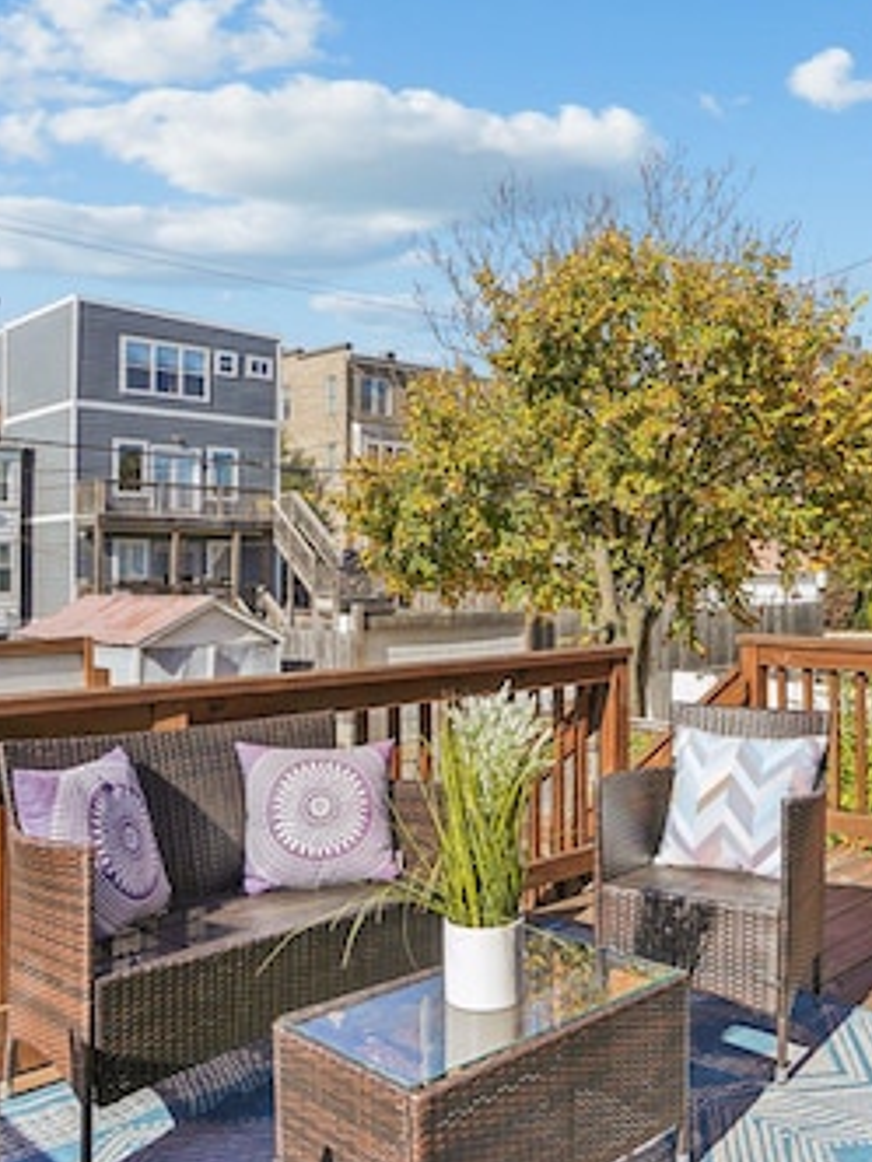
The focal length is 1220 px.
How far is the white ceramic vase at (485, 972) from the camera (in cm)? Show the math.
Edges: (480, 926), (480, 1013)
True size ≈ 16.5 cm
Size in the image = 1013 - 926 = 87 px
Depth = focal length * true size / size in the image = 1220 * 16.5 / 87 = 231.4 cm
